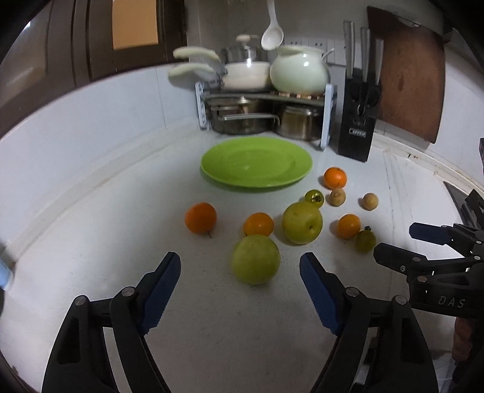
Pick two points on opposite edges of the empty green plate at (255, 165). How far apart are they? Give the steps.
Physical size ≈ 21.7 cm
Edge pixels: (200, 163), (312, 163)
Size in pixels = 312 - 200 = 112 px
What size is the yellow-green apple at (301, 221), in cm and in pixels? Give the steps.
Physical size ≈ 4.8 cm
Edge pixels: (297, 202), (307, 243)
Size in pixels = √((307 - 297)² + (243 - 202)²) = 42 px
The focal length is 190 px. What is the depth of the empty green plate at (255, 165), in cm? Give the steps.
Distance from the camera = focal length · physical size / size in pixels = 190 · 21.7 / 112 = 36.8 cm
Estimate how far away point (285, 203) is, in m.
0.276
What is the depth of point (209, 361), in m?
0.118
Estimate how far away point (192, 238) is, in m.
0.232
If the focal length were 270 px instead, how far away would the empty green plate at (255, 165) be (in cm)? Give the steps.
Distance from the camera = focal length · physical size / size in pixels = 270 · 21.7 / 112 = 52.3 cm
